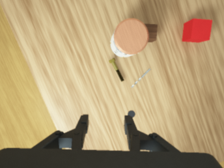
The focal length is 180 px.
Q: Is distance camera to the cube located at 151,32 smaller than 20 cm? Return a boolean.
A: False
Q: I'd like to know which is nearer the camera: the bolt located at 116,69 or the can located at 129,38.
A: can
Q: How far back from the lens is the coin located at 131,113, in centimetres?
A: 49.7
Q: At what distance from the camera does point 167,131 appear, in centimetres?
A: 51.2
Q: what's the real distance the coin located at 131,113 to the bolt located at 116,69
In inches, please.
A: 5.2
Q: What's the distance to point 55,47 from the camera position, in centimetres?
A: 46.5
